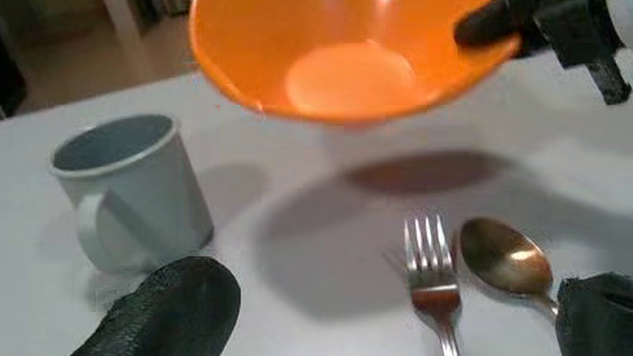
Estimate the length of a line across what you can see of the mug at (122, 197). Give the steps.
True size ≈ 7.4 cm
Opposite edges: (76, 214), (193, 173)
Apparent size = √((193 − 76)² + (214 − 173)²) = 124 px
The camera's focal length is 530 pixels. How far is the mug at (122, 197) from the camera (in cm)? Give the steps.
Depth = focal length × true size ÷ apparent size = 530 × 7.4 ÷ 124 = 31.6 cm
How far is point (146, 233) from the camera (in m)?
0.321
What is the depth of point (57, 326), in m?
0.315
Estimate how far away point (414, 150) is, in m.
0.408
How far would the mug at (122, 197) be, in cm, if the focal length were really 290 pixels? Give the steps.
Depth = focal length × true size ÷ apparent size = 290 × 7.4 ÷ 124 = 17.3 cm
